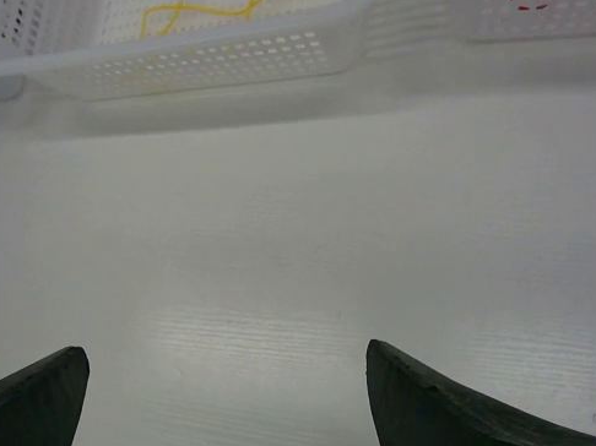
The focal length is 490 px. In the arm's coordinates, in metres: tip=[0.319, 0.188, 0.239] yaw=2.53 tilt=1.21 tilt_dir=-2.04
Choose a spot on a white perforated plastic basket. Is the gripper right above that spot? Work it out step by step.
White perforated plastic basket: at (33, 45)
Where the gripper would land: (344, 407)
Offset right in the image ≈ -0.249 m
Offset up in the image ≈ 0.332 m
Image right, in the arm's axes = (cos(yaw), sin(yaw)) = (cos(2.53), sin(2.53)) = (-0.819, 0.574)
Image up, in the arm's axes = (-sin(yaw), cos(yaw)) = (-0.574, -0.819)
Move = offset right × image right + offset up × image up = -0.249 × (-0.819, 0.574) + 0.332 × (-0.574, -0.819) = (0.013, -0.415) m
Goal = tip + move = (0.319, 0.188) + (0.013, -0.415) = (0.332, -0.227) m
Distance to move = √(0.013² + (-0.415)²) = 0.415 m
Lined up (within 0.02 m)? 0.415 ≥ 0.02, so no
